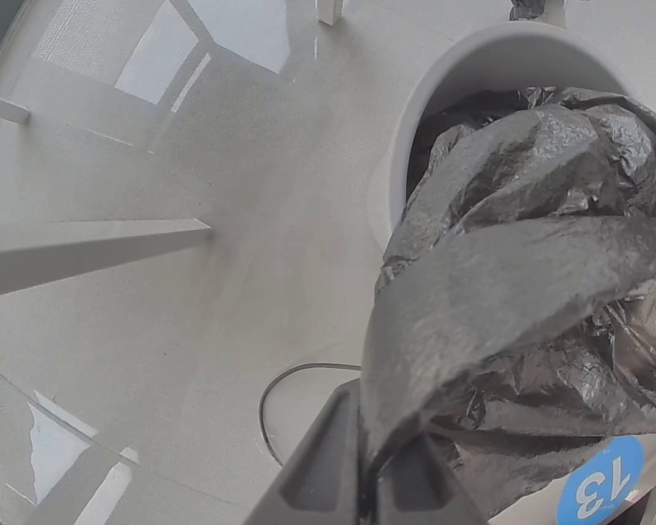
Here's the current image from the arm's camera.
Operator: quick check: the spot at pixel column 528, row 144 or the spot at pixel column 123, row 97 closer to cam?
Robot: the spot at pixel column 528, row 144
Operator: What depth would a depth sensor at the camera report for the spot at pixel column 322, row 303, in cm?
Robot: around 40.5 cm
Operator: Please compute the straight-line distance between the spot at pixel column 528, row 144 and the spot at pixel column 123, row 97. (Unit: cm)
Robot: around 47.5 cm
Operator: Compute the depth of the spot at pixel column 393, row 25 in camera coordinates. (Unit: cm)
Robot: around 35.1 cm
